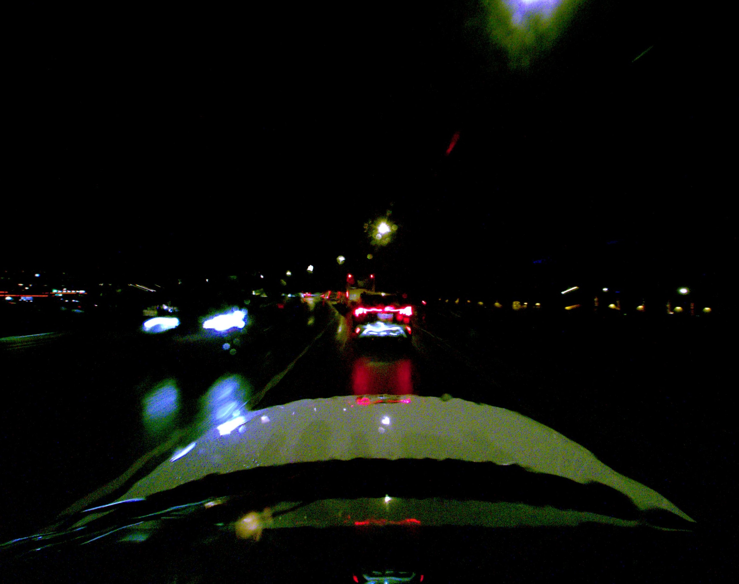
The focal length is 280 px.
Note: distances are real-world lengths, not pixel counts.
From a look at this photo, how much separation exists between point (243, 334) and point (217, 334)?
571 millimetres

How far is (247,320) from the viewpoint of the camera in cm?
707

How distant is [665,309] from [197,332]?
9985 millimetres

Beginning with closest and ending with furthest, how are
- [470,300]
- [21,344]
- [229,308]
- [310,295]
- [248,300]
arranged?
[21,344], [229,308], [248,300], [470,300], [310,295]

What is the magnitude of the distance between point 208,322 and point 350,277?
54.7 feet

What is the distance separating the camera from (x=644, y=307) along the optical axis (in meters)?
6.12

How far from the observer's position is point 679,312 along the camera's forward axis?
517 cm

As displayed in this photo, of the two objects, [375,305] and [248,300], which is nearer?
[375,305]

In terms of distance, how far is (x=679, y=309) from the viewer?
5181 mm

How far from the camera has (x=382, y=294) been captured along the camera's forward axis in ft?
24.2

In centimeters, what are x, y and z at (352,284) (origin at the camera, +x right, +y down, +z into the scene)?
(-187, -47, 2309)

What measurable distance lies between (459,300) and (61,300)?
1670 cm

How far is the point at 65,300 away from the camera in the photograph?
331 inches

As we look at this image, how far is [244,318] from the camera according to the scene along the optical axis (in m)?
7.07

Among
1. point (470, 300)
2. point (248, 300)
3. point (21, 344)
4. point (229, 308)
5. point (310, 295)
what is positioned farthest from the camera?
point (310, 295)

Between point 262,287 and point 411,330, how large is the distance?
5.30 m

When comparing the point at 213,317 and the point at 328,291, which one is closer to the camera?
the point at 213,317

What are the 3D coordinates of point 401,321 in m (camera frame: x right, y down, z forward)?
(0.68, 0.81, 7.21)

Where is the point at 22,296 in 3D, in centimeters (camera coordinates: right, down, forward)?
(-8776, 154, 6881)

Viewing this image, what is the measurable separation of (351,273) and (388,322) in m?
16.3

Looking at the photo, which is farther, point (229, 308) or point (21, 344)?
point (229, 308)

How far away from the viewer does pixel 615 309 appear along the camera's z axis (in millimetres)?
6559

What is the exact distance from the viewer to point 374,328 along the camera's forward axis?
279 inches
